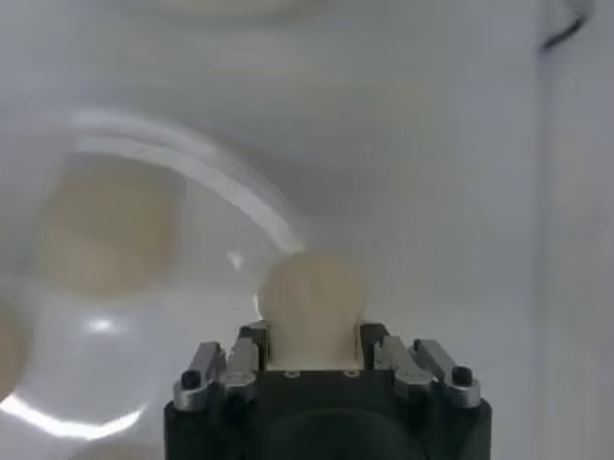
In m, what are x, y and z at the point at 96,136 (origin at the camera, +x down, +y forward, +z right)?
(-0.058, 0.253, -0.132)

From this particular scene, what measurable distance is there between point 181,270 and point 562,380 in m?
0.332

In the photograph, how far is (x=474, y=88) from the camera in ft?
1.146

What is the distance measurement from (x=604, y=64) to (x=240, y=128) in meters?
0.346

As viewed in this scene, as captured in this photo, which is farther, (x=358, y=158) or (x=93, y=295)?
(x=358, y=158)

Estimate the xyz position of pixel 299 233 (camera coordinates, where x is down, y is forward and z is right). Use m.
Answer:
(0.002, 0.297, -0.006)

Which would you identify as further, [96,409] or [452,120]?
[452,120]

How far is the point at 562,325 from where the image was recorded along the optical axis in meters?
0.360

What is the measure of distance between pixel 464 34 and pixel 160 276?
1.018 feet

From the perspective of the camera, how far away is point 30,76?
25.5 cm

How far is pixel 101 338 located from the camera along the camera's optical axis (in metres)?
0.257

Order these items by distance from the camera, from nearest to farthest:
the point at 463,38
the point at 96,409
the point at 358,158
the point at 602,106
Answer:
the point at 96,409 < the point at 358,158 < the point at 463,38 < the point at 602,106

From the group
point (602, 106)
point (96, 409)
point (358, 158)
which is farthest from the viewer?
point (602, 106)

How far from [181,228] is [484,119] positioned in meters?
0.261

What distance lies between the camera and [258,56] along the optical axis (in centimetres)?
29.8

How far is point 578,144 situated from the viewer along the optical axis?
377 millimetres

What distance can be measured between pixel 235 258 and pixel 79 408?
0.136m

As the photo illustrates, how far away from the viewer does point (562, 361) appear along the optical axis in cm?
35.8

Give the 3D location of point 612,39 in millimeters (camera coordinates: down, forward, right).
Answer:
(-178, 394, 284)

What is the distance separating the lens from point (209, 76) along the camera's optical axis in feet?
0.943

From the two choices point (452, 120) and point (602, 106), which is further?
point (602, 106)

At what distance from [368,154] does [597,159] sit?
0.742 feet

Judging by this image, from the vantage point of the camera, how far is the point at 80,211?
10.03 inches
